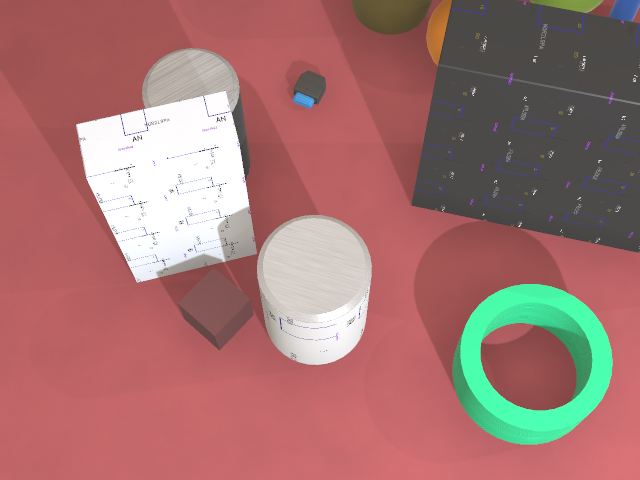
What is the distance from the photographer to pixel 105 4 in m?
0.883

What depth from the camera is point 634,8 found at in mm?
850

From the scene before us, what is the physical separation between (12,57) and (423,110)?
0.337m

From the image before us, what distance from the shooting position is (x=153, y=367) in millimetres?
767

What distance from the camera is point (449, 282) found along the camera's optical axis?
2.595ft

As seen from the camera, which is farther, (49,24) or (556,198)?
(49,24)

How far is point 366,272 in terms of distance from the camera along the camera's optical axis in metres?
0.678

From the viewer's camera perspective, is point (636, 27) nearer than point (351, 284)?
Yes

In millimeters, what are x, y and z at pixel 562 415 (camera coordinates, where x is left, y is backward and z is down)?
(-161, -705, 117)

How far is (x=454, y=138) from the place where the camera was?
70.0 cm

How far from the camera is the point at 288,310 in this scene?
669 mm

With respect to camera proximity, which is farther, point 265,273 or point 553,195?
point 553,195

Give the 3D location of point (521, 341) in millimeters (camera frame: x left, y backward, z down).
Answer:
(-147, -774, 74)

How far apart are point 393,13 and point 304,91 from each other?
0.093 m

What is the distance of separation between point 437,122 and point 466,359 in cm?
16.2

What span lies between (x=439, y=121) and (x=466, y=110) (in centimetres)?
2.6

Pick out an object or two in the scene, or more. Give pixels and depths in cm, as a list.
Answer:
- plug (309, 89): 84.0 cm

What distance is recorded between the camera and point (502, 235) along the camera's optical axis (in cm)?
80.5
